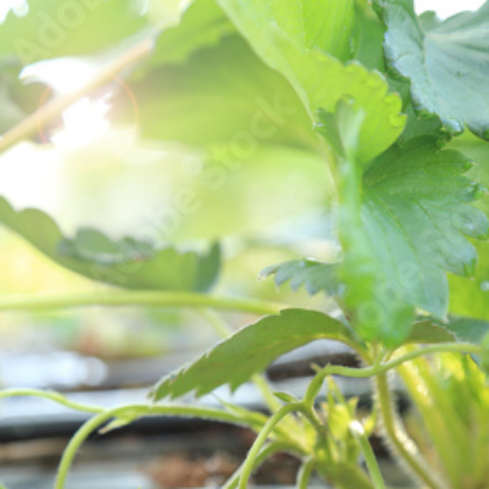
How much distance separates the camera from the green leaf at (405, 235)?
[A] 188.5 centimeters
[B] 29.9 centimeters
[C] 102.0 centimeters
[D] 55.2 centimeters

B

